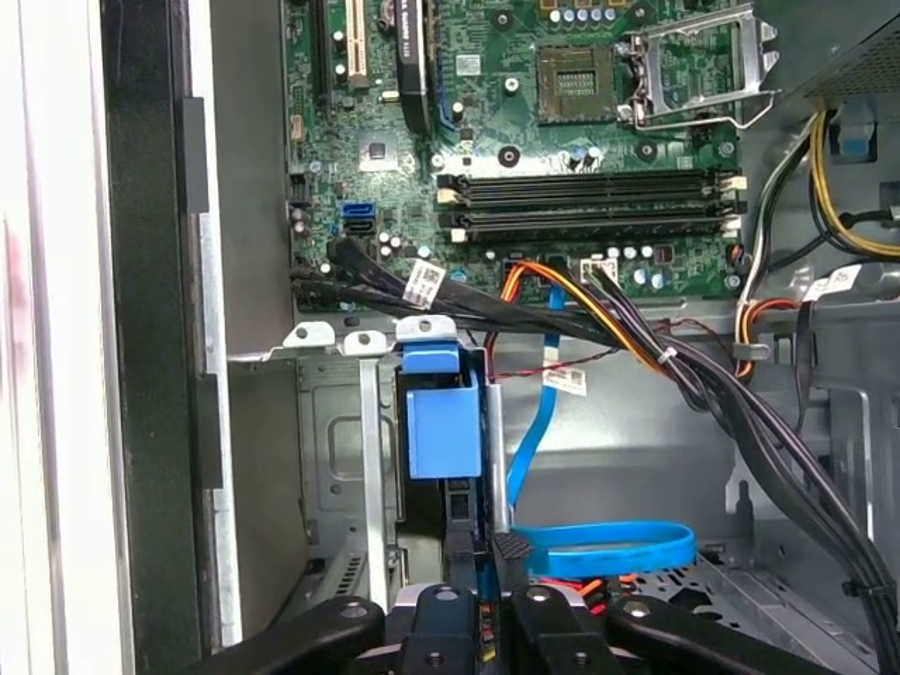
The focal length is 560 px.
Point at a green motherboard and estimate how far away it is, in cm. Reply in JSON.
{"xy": [529, 80], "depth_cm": 30.5}
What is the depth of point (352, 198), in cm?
30.4
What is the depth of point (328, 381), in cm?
31.7
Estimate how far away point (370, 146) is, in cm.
30.5
